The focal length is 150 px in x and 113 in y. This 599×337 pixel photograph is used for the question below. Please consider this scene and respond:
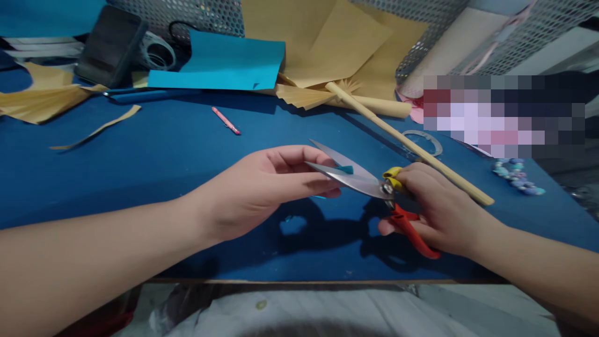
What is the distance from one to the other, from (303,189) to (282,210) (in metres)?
0.11

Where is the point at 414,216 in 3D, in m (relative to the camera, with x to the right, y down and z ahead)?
(0.114, 0.063, 0.148)

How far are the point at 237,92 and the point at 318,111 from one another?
173 mm

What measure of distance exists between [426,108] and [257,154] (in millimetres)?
394

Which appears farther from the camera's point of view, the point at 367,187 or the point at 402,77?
the point at 402,77

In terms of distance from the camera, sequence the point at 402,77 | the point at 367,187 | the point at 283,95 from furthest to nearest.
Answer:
the point at 402,77
the point at 283,95
the point at 367,187

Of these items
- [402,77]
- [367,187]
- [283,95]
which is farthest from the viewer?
[402,77]

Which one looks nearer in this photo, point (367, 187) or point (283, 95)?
point (367, 187)

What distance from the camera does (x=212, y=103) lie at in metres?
0.27

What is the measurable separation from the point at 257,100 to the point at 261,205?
31.0 cm

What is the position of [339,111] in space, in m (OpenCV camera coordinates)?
(0.079, -0.164, 0.314)

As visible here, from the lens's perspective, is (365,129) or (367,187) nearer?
(367,187)

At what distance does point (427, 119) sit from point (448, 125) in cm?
4.1

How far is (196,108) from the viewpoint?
0.26 m

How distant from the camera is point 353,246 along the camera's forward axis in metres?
0.17

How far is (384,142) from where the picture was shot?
11.20 inches

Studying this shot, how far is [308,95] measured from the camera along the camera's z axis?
283 millimetres

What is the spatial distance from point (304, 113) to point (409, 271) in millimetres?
349

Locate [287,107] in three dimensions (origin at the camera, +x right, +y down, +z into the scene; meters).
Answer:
(-0.031, -0.168, 0.299)

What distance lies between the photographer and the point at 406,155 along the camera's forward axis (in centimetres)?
27.2

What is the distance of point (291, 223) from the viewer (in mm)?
175

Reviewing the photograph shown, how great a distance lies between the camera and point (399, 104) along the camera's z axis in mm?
317

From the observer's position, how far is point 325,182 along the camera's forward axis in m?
0.09
